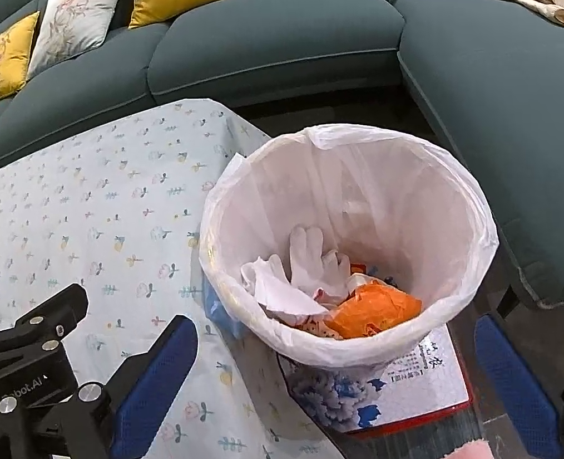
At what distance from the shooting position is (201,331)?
0.277 m

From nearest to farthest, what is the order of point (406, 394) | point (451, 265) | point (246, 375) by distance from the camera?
1. point (246, 375)
2. point (451, 265)
3. point (406, 394)

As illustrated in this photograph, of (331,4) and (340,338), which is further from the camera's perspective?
(331,4)

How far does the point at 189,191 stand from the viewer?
0.379 metres

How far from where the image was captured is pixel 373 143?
1.156 ft

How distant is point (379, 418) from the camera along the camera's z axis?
1.337ft

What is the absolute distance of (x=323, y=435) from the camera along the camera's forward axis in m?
0.303

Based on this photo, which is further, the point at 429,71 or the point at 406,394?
the point at 429,71

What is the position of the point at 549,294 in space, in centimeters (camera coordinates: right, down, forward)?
(35.0, 9.0, 35.2)

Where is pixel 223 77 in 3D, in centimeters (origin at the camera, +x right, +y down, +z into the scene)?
(-16.0, -38.5, 82.2)

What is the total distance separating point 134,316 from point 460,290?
281mm

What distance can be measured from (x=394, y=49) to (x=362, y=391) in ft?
2.624

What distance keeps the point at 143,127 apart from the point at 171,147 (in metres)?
0.094

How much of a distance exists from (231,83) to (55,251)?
63.5cm

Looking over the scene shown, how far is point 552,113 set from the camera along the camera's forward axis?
1.410ft

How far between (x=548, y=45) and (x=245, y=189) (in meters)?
0.777

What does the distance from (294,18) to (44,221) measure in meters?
0.750

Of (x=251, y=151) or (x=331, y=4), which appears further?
(x=331, y=4)

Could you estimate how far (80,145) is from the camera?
1.649 ft

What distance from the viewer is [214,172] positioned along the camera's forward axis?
0.393 m

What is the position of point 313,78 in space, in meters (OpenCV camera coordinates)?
(0.075, -0.402, 0.857)

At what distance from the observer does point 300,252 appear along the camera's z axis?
455mm

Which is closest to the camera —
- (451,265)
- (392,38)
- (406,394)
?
(451,265)
